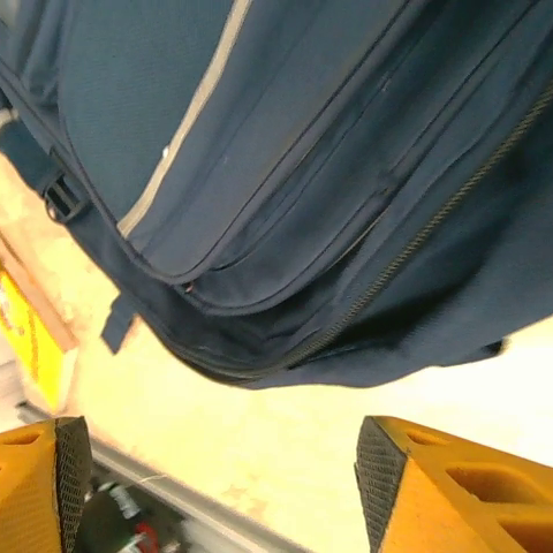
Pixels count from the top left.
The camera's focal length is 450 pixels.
Which sits closer to the frame's left border: the zipper at column 300, row 354 or the strap at column 119, row 323? Answer in JSON.
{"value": "the strap"}
Suppose each object is pasted where the other one was. Is the zipper at column 300, row 354 now to the right or left of the strap at column 119, row 323? Answer in JSON.
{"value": "left"}
Which would a tape measure from the camera show a smaller reading for, the zipper at column 300, row 354 or the strap at column 119, row 323? Answer in JSON.
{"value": "the zipper"}
